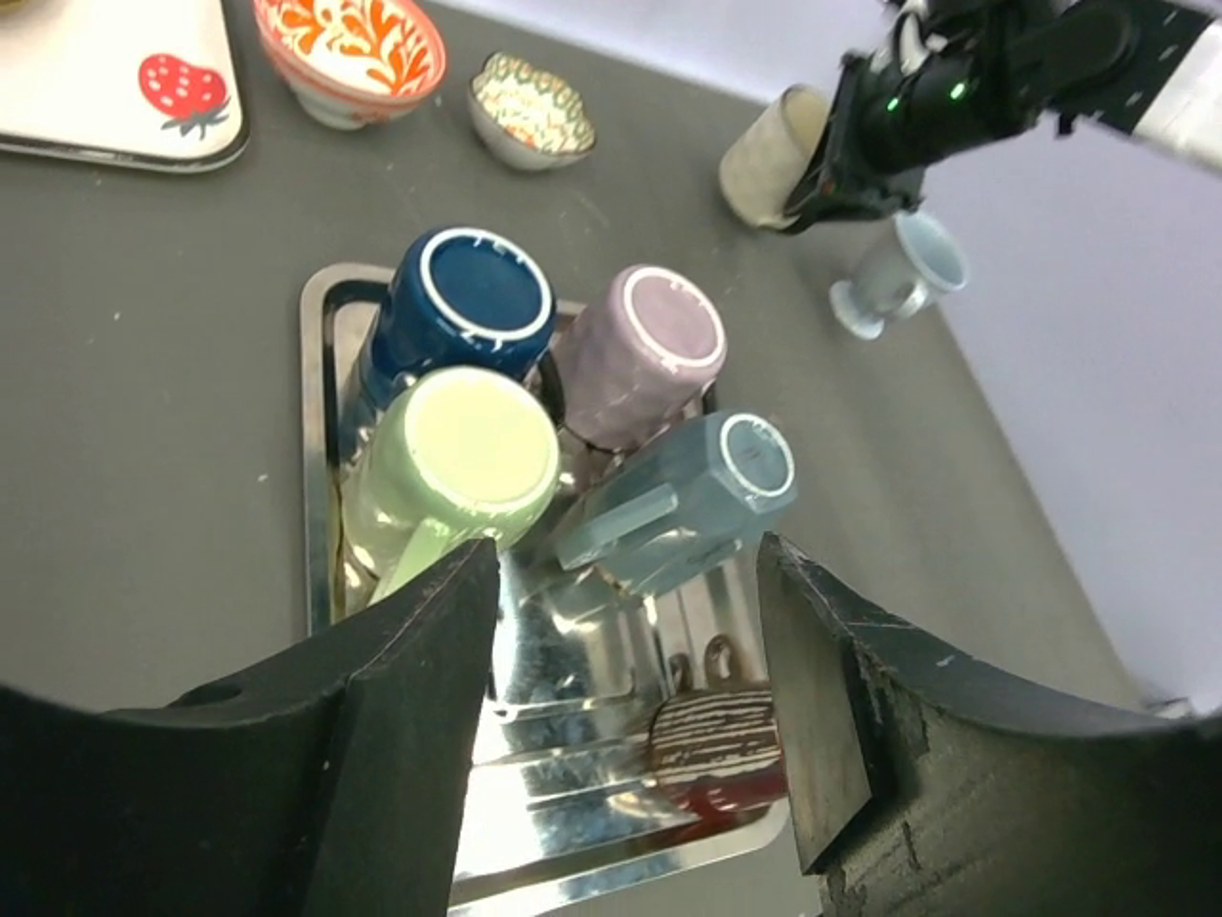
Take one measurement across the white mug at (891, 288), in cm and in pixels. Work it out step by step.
Real span: about 12.1 cm
Edges: (850, 330), (948, 232)
Span in the image = sqrt((948 - 850)^2 + (330 - 232)^2) = 139 px
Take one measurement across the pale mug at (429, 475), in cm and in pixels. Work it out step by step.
Real span: about 11.1 cm
Edges: (342, 510), (553, 426)
Span in the image = sqrt((553 - 342)^2 + (510 - 426)^2) = 227 px
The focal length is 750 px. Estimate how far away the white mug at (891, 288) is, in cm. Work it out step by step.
Depth = focal length * real span / span in the image = 750 * 12.1 / 139 = 65.3 cm
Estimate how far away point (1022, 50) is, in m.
0.384
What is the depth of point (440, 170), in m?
0.518
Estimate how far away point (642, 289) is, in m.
0.435
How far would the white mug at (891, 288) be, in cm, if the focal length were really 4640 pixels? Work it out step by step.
Depth = focal length * real span / span in the image = 4640 * 12.1 / 139 = 403.9 cm
